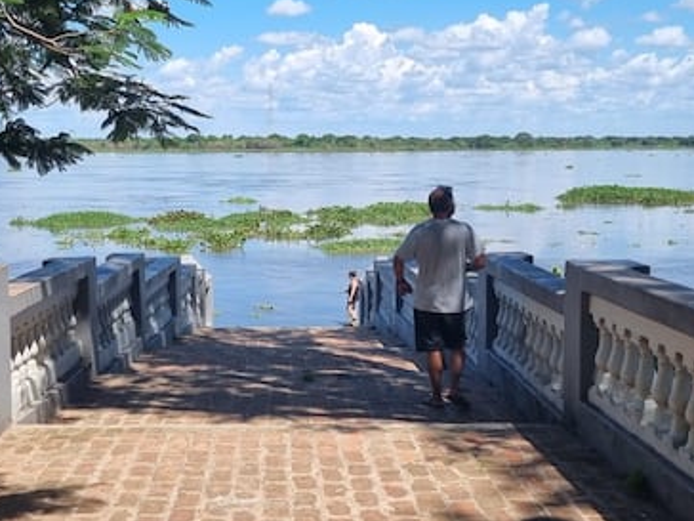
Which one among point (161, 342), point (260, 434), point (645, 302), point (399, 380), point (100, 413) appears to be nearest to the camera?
point (645, 302)

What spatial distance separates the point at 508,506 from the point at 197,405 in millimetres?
4048

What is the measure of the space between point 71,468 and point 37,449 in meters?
0.63

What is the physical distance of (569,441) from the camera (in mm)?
6858

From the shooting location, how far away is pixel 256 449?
663cm

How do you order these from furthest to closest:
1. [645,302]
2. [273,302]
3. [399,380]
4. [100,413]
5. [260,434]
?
[273,302] > [399,380] > [100,413] > [260,434] > [645,302]

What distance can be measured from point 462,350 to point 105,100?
3413mm

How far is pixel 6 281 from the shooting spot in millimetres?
7207

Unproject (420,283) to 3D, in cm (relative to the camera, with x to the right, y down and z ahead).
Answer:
(57, 18, 835)

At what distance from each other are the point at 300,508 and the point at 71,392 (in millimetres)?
4230

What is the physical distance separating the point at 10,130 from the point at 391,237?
4903cm

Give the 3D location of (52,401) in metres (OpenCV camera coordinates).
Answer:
(-2.39, 1.15, 8.30)

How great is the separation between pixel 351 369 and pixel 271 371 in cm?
88

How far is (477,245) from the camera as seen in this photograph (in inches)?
331

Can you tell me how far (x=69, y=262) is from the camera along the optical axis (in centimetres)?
959

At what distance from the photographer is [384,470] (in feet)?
20.0

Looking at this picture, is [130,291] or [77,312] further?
[130,291]

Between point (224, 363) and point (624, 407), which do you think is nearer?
point (624, 407)

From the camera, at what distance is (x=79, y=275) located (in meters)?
9.62

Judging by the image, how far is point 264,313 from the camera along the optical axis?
32058 millimetres

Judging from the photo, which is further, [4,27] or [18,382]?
[18,382]

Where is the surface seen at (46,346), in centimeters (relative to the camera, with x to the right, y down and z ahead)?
(-252, 72, 860)

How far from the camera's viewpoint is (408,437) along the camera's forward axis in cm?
685
